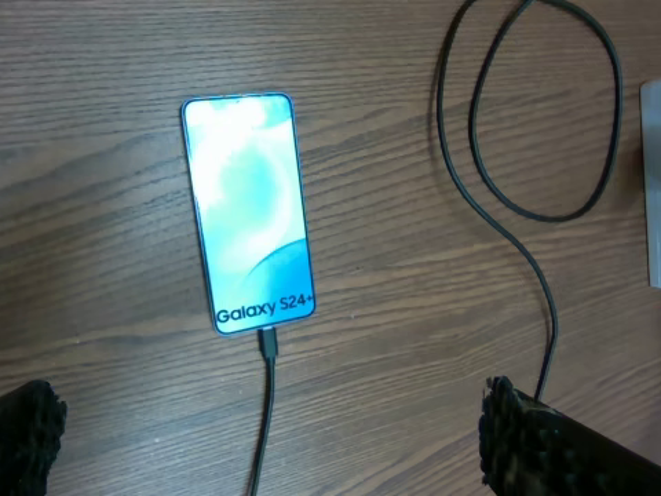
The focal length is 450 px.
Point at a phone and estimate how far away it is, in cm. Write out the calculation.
Pixel: (240, 132)
Edge pixels: (235, 96), (266, 326)
Size in the image = √((266 - 235)² + (326 - 96)²) = 232 px
True size ≈ 15.7 cm
Depth = focal length × true size / size in the image = 450 × 15.7 / 232 = 30.5 cm
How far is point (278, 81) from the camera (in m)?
0.311
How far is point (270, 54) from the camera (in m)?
0.307
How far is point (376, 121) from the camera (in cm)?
33.8
